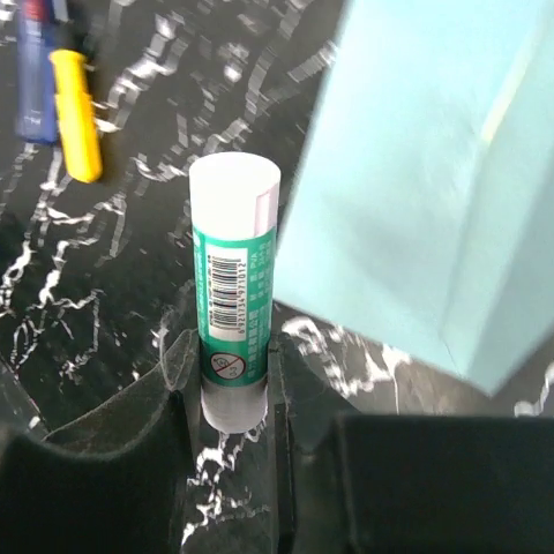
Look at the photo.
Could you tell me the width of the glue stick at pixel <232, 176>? 1.8 centimeters.
